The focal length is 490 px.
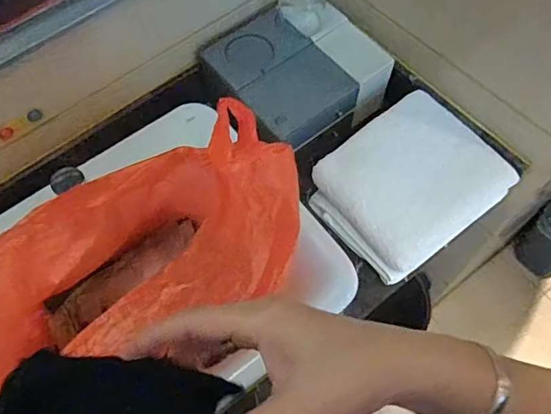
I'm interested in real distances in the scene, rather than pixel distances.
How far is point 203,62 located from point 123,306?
19.94 inches

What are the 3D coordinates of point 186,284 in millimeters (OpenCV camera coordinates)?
(-94, 82, 515)

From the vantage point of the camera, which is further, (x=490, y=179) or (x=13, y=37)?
(x=490, y=179)

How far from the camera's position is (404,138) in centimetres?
81.9

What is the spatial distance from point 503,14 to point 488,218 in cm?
95.8

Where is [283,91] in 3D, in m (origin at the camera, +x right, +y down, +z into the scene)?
(0.012, -0.195, 0.828)

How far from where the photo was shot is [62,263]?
59.3cm

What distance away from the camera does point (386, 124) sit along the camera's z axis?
822mm

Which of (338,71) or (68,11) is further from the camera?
(338,71)

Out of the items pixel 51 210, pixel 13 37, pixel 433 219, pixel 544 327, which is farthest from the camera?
pixel 544 327

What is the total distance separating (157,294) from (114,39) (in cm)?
45.8

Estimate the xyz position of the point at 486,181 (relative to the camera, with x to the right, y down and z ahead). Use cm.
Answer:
(33.6, -4.1, 80.2)

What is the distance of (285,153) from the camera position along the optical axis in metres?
0.495

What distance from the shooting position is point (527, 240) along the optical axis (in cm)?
151.4

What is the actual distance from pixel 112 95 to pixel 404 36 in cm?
50.5

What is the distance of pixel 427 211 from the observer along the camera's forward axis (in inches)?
31.29

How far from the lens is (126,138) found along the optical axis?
86.2 centimetres

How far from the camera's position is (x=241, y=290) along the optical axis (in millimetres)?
544

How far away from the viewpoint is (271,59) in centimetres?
85.2

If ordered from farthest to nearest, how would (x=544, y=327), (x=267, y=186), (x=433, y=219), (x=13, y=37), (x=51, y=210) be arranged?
(x=544, y=327) → (x=433, y=219) → (x=13, y=37) → (x=51, y=210) → (x=267, y=186)

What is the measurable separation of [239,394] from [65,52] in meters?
0.624

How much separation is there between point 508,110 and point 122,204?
603 mm
